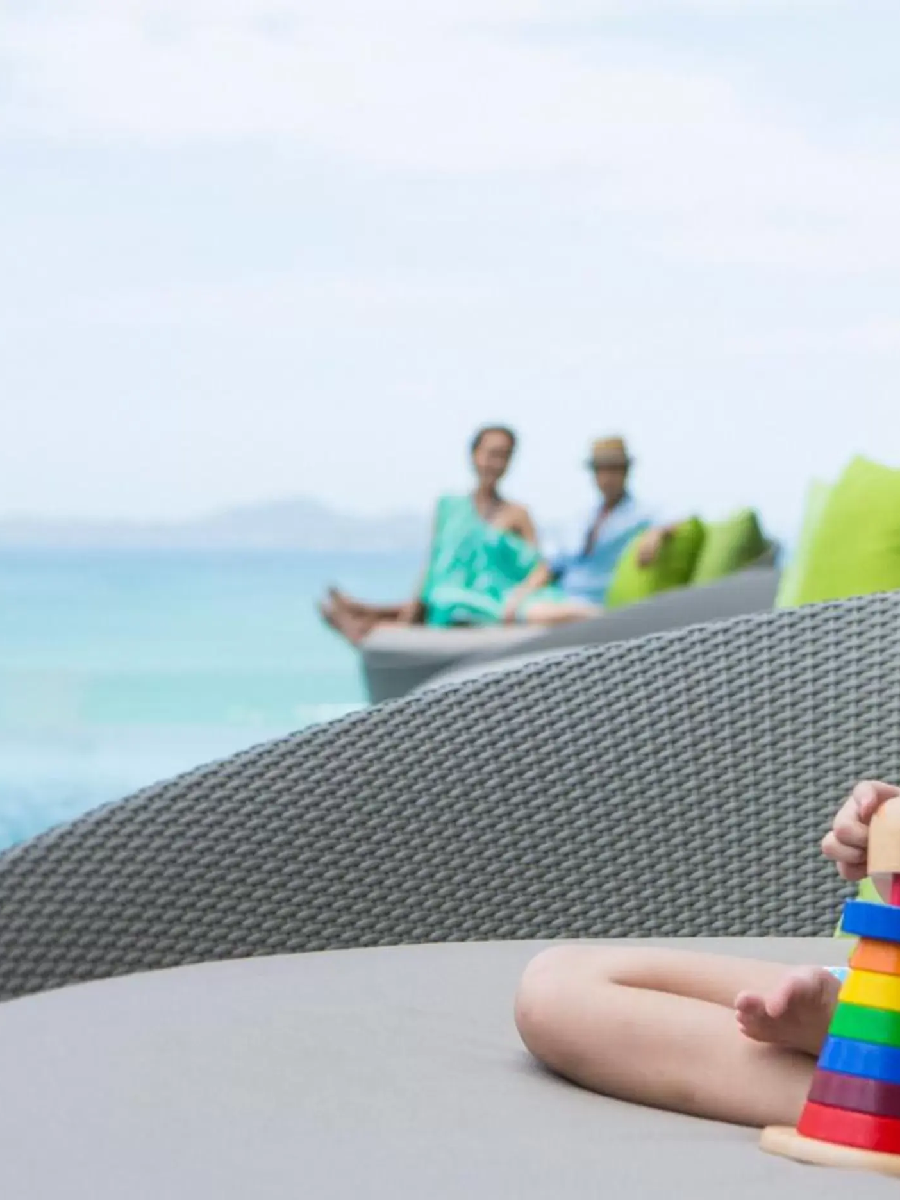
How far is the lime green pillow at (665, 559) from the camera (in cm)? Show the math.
Opposite edges: (606, 606), (702, 522)
Actual size ≈ 42.5 cm
Size in the image = sqrt((702 - 606)^2 + (606 - 522)^2) = 128 px
Focal length ≈ 1770 px
Distance from the camera = focal length * actual size / size in the image = 1770 * 42.5 / 128 = 587.7 cm
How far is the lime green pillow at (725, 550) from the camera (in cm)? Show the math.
Opposite edges: (691, 575), (770, 547)
Actual size ≈ 26.8 cm
Size in the image = sqrt((770 - 691)^2 + (575 - 547)^2) = 84 px
Distance from the camera = focal length * actual size / size in the image = 1770 * 26.8 / 84 = 564.7 cm
